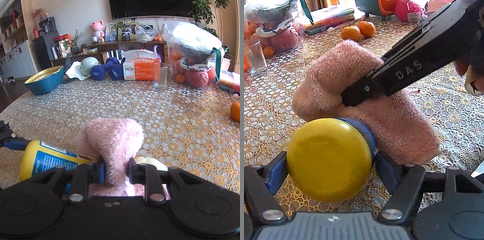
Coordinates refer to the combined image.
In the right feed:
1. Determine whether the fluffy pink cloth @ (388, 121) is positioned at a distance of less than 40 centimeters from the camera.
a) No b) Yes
b
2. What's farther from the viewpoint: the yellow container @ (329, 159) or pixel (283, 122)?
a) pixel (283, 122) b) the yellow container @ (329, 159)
a
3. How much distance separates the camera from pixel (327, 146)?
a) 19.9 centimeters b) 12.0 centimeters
b
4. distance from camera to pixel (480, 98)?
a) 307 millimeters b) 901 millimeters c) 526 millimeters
a
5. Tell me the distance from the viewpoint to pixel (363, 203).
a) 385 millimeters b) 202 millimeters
b
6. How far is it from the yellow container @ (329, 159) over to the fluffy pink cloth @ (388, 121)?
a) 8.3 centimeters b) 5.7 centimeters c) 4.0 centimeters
a
